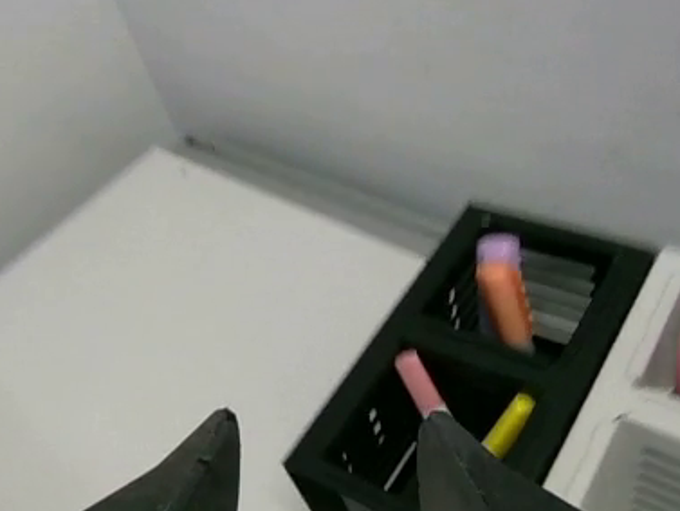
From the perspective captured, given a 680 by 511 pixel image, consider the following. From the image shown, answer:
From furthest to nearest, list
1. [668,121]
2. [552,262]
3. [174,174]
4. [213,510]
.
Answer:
[174,174] > [668,121] > [552,262] > [213,510]

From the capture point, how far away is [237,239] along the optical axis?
0.646 metres

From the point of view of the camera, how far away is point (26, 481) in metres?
0.507

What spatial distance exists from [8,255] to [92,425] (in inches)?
13.62

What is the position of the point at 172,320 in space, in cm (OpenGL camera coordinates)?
(-14.0, -5.5, -59.2)

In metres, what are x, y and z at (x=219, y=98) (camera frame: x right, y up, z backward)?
(-0.131, 0.169, -0.789)

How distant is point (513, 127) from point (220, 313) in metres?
0.271

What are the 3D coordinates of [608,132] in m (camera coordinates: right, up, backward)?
(0.178, 0.080, -0.476)

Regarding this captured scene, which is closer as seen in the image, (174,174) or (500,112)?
(500,112)

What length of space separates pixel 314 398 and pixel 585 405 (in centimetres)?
23.4

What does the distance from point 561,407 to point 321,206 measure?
1.328 feet

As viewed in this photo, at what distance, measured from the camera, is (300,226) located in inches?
25.17

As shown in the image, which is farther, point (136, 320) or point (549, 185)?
point (136, 320)

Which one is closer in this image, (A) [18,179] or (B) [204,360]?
(B) [204,360]

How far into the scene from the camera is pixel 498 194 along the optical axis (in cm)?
58.5

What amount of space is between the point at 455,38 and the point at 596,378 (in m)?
0.287

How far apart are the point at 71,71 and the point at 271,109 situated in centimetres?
23.9

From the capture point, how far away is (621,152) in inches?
18.84

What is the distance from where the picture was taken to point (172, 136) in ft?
3.012

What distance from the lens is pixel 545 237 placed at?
385mm

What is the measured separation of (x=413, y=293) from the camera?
376mm

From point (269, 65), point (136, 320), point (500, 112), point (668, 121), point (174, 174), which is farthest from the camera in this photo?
point (174, 174)

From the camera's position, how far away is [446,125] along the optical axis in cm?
57.6
